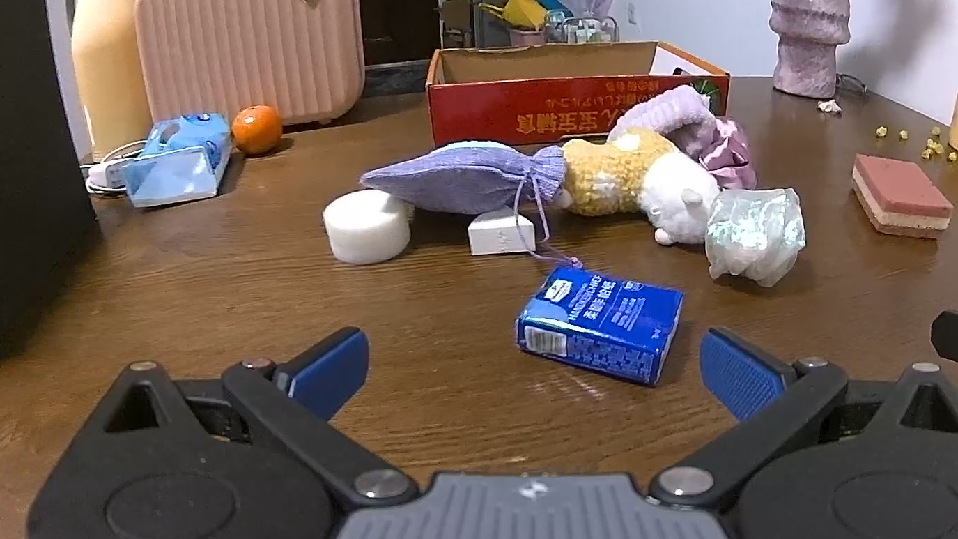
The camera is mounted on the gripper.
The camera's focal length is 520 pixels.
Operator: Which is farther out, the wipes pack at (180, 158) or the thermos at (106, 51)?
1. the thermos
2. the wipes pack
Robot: 1
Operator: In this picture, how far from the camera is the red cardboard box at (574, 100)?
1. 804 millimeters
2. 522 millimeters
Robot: 2
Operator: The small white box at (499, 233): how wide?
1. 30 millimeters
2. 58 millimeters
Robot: 1
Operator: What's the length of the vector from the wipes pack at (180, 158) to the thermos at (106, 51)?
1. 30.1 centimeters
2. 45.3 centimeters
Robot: 1
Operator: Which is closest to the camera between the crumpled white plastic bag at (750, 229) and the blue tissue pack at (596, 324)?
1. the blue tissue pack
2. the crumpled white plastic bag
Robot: 1
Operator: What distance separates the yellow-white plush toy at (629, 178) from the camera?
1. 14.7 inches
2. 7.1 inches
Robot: 1
